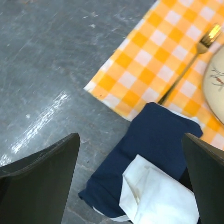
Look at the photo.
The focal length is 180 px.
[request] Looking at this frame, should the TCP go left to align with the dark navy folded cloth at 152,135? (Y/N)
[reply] N.
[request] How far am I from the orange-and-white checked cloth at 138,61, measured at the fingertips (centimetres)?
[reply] 21.9 cm.
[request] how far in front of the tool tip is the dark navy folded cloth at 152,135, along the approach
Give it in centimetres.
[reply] 8.0 cm.
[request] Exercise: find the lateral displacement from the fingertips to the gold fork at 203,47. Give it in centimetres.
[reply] 14.0 cm to the right.
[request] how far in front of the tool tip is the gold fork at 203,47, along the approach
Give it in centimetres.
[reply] 24.1 cm.
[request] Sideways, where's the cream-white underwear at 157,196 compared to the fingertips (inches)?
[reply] 1.5 in to the right.
